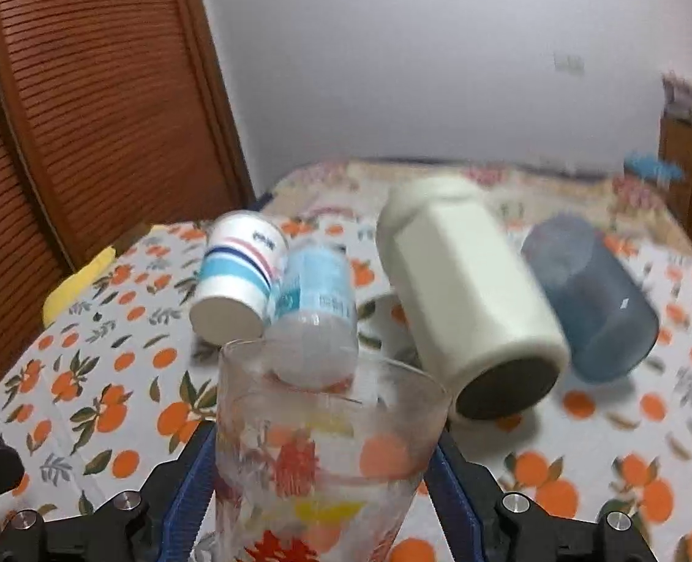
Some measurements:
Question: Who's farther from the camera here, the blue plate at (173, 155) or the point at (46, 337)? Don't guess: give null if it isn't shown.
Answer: null

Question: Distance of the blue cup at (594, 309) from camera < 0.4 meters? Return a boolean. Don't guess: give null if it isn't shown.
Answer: True

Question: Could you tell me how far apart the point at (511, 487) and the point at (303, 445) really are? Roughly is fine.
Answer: 0.13 meters

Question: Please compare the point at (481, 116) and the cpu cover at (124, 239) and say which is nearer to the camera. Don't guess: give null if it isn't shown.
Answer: null

